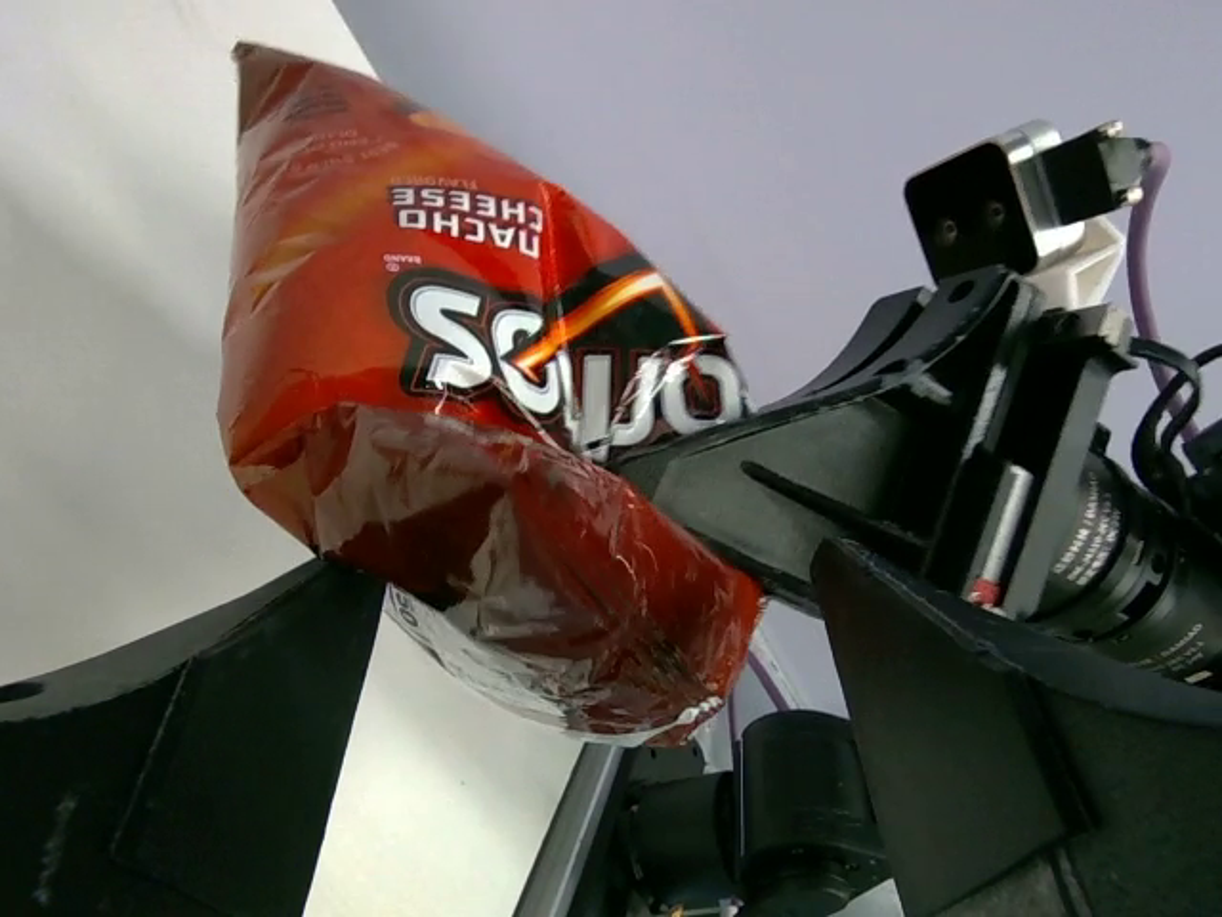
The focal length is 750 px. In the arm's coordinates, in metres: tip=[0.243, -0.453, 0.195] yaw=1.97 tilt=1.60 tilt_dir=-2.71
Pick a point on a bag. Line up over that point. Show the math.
Bag: at (451, 342)
Going straight down, the gripper lands at: (121, 756)
Gap right in the image ≈ -0.045 m (measured in the arm's xy plane; from this camera angle, the point appears right of the landing spot)
Gap up in the image ≈ 0.024 m
Image right, in the arm's axes = (cos(yaw), sin(yaw)) = (cos(1.97), sin(1.97)) = (-0.389, 0.921)
Image up, in the arm's axes = (-sin(yaw), cos(yaw)) = (-0.921, -0.389)
Move = gap right × image right + gap up × image up = -0.045 × (-0.389, 0.921) + 0.024 × (-0.921, -0.389) = (-0.005, -0.051) m
Goal = tip + move = (0.243, -0.453) + (-0.005, -0.051) = (0.238, -0.504) m
Distance to move = √((-0.005)² + (-0.051)²) = 0.051 m
Lined up already (within 0.02 m)? 0.051 ≥ 0.02, so no
